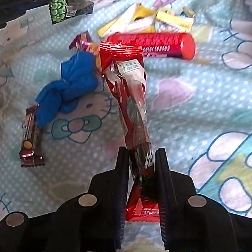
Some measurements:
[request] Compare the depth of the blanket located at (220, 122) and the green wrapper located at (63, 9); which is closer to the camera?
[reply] the blanket
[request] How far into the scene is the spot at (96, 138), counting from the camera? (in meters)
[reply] 0.195 m
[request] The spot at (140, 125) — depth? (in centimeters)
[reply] 11.6 cm
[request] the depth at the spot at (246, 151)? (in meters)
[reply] 0.142 m
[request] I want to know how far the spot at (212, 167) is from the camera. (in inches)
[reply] 5.8 in
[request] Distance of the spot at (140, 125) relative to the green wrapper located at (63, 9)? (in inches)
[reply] 7.1 in
